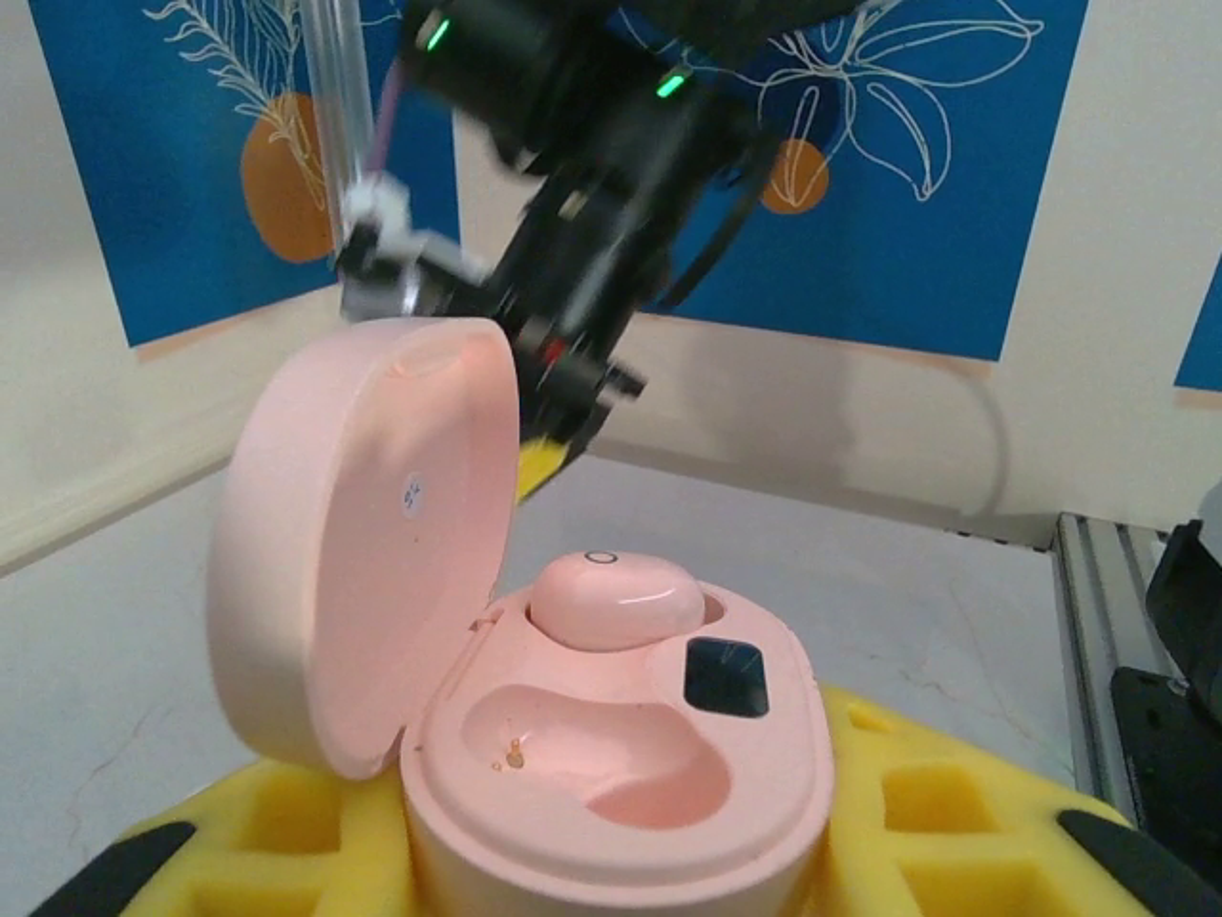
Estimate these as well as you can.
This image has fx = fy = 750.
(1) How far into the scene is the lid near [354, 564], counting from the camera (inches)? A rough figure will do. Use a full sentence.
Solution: In camera coordinates, the lid near [354, 564] has a depth of 3 in.
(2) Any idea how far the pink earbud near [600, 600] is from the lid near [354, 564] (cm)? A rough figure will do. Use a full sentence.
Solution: In the real scene, the pink earbud near [600, 600] and the lid near [354, 564] are separated by 3 cm, point to point.
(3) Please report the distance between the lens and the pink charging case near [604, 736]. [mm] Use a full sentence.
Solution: The camera is separated from the pink charging case near [604, 736] by 76 mm.
